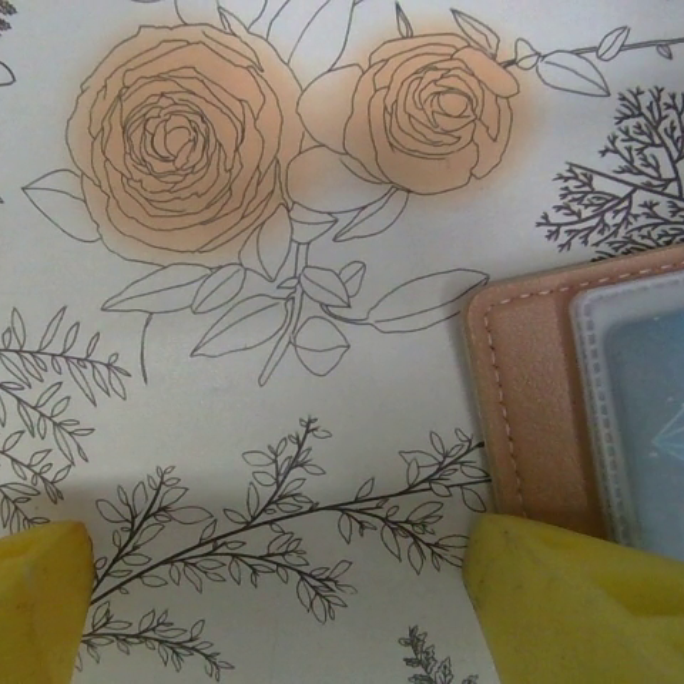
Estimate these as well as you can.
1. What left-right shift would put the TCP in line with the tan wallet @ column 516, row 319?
3.7cm right
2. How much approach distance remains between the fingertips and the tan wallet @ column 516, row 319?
About 1.2cm
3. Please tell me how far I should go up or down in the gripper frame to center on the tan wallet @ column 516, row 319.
3.7cm up
